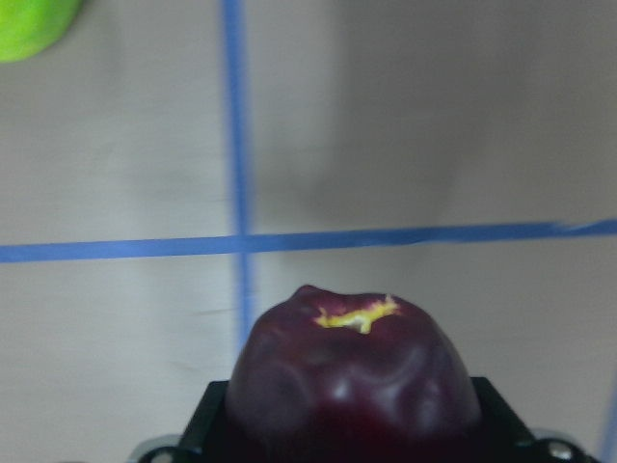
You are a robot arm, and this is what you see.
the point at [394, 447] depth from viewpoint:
14 centimeters
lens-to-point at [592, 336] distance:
28 centimeters
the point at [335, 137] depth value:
23 centimeters
